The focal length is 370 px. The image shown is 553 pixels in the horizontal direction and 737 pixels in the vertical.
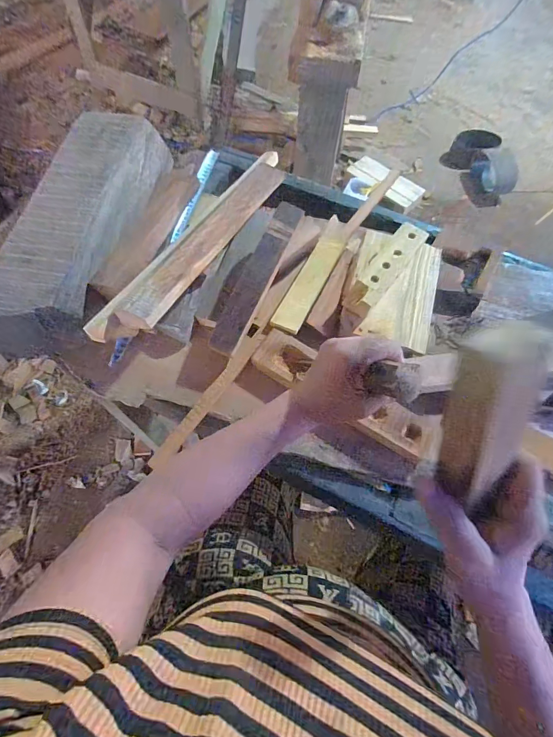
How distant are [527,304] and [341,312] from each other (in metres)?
0.310

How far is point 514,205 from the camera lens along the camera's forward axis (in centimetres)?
177.4

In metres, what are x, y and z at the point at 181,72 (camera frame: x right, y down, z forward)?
(-0.490, -1.528, 1.906)

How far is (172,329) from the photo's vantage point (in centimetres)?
52.4

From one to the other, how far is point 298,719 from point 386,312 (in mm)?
459

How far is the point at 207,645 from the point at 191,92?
7.946 feet

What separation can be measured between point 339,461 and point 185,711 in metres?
0.323

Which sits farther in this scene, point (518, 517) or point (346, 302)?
point (346, 302)

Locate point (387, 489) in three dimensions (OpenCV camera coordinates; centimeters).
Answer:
(13.5, 14.8, 45.0)

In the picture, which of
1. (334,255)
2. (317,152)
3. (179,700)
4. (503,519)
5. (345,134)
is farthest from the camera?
(345,134)

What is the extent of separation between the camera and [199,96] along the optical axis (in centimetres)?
197.3

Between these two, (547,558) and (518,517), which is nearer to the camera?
(518,517)

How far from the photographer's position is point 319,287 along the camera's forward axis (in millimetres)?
560

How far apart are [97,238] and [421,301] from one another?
485 mm

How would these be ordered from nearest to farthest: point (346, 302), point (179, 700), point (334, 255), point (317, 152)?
point (179, 700), point (346, 302), point (334, 255), point (317, 152)

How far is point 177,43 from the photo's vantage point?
1833mm

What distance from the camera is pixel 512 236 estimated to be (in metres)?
1.743

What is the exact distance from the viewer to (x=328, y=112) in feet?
4.397

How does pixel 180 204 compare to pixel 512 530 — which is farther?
pixel 180 204

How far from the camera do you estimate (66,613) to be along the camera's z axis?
0.207 metres

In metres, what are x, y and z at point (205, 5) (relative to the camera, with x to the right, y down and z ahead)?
(-0.334, -1.718, 1.746)

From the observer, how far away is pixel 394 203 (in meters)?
1.655

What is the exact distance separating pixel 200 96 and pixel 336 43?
1.131 metres
